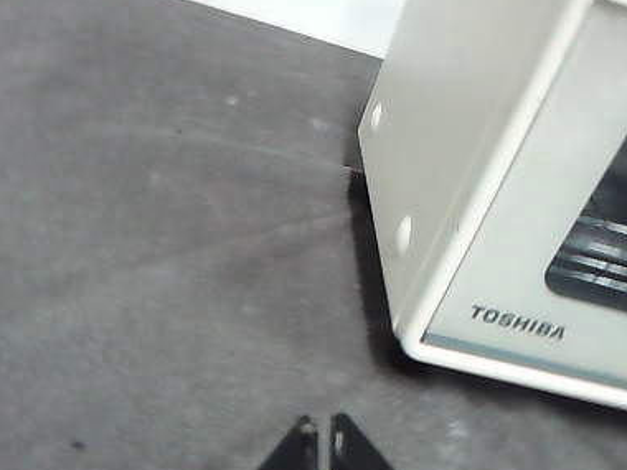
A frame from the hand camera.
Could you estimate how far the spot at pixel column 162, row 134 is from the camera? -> Approximately 45.0 cm.
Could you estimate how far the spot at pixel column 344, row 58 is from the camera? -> Approximately 67.0 cm.
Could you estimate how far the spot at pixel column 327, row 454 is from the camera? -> Approximately 22.7 cm.
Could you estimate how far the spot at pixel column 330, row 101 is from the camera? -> Approximately 57.5 cm.
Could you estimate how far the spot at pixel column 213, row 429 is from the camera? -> Approximately 27.1 cm.
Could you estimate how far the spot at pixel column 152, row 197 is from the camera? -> Approximately 38.8 cm.
